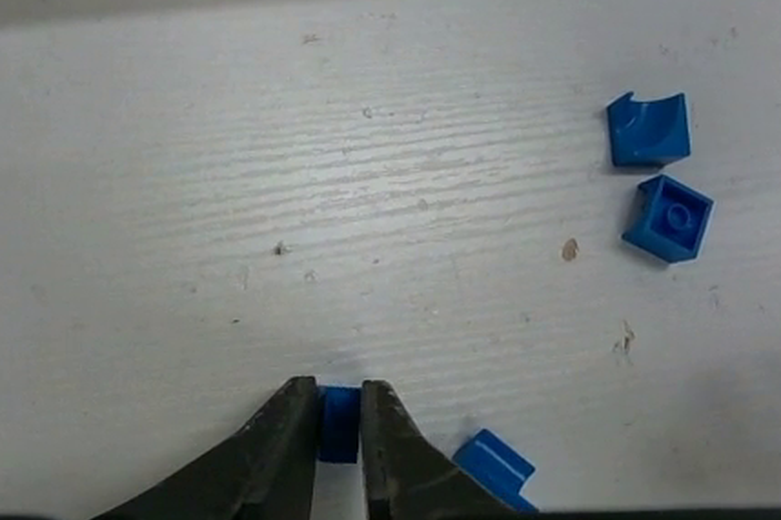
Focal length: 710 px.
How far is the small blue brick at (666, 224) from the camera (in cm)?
17.3
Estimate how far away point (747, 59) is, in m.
0.190
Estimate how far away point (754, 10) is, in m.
0.192
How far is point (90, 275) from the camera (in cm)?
14.4
